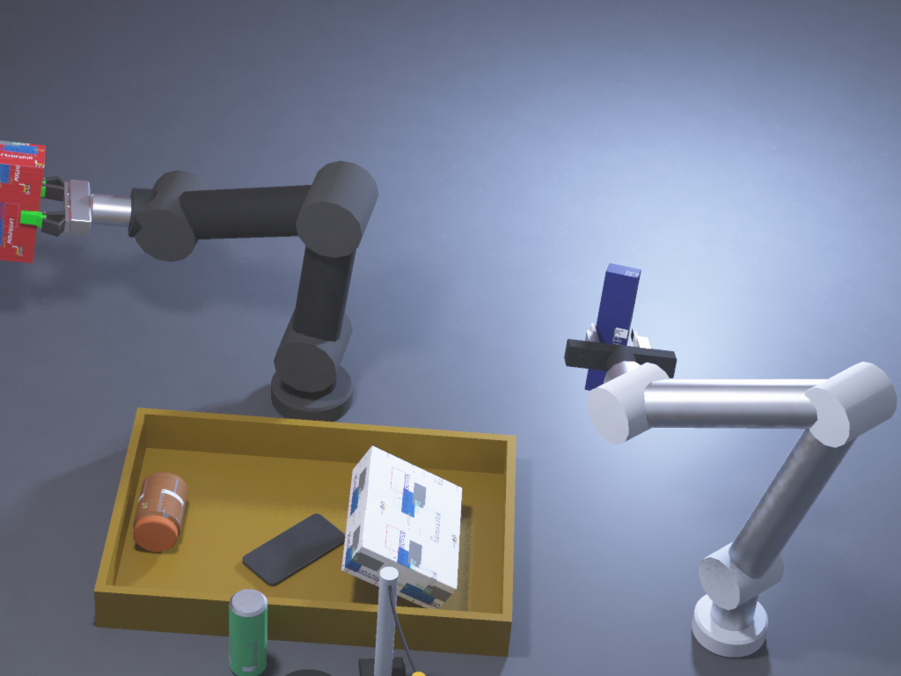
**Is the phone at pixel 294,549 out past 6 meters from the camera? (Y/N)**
N

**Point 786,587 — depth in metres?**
3.18 meters

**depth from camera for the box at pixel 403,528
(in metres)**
3.09 meters

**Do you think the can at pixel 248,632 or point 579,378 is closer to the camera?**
the can at pixel 248,632

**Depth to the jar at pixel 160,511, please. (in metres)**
3.12 meters

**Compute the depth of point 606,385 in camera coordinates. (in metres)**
2.79 meters

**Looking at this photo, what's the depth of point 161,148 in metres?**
3.98 meters

